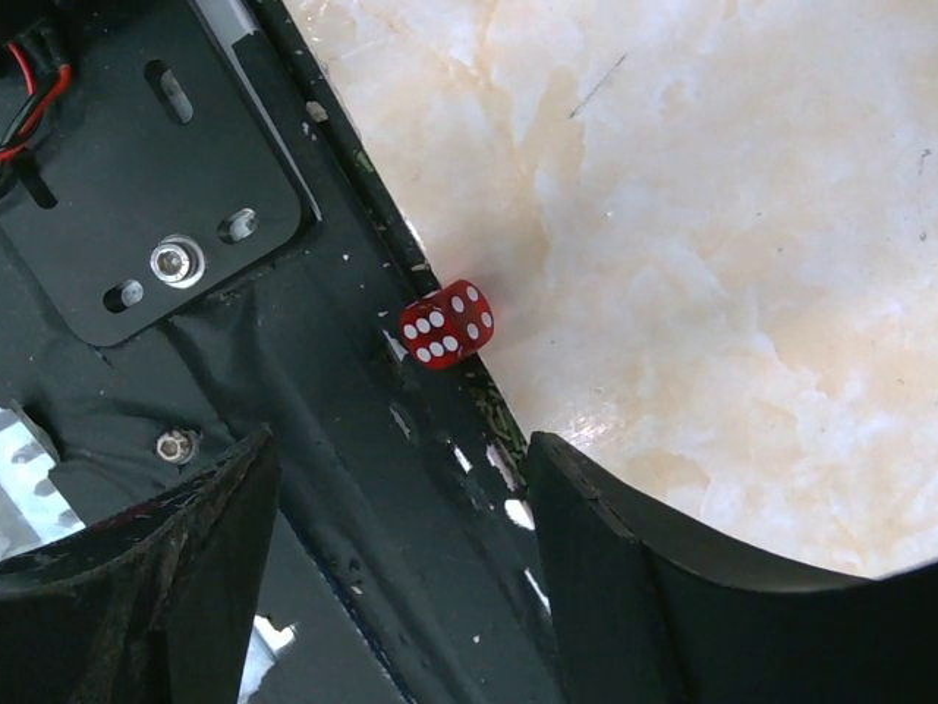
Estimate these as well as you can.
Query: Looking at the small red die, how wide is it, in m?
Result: ~0.024 m
